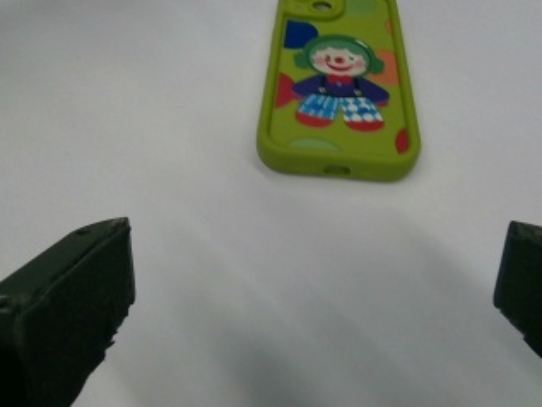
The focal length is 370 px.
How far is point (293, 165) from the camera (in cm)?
16.7
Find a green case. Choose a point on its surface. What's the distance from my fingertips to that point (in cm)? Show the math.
Where the fingertips would meet: at (306, 223), depth: about 11.2 cm
Green case: at (339, 123), depth: about 17.5 cm
Ahead = object depth - fingertip depth = 17.5 - 11.2 = 6.3 cm
Right of the fingertips: about 2.1 cm
Down from the fingertips: about -4.3 cm
Distance = sqrt(ahead^2 + right^2 + down^2) = sqrt(6.3^2 + 2.1^2 + (-4.3)^2) = 7.9 cm
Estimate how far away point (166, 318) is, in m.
0.136
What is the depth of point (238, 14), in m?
0.246
